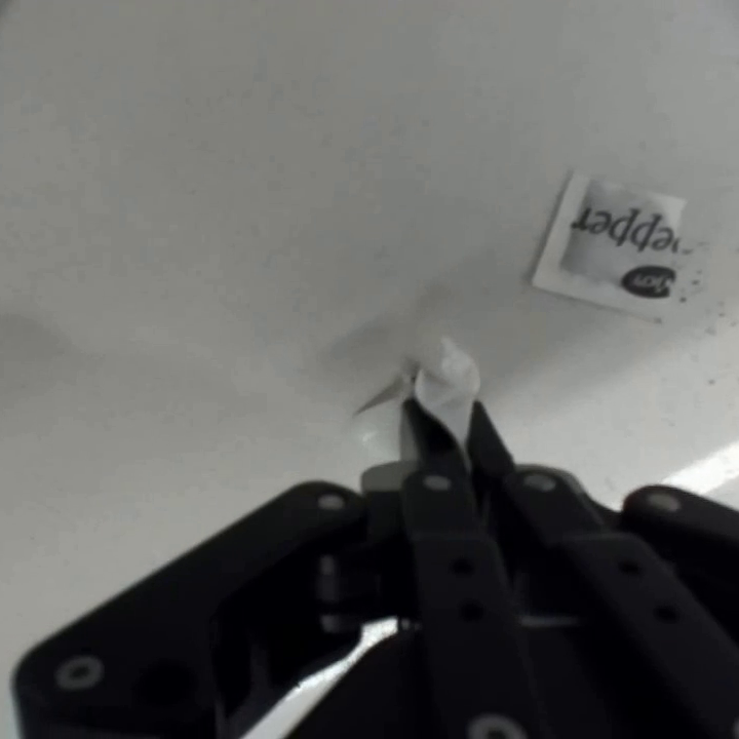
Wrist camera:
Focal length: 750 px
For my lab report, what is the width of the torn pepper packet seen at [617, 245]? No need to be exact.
30 mm.
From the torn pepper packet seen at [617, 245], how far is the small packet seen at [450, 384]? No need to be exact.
47 mm.
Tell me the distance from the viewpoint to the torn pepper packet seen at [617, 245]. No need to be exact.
163 mm.
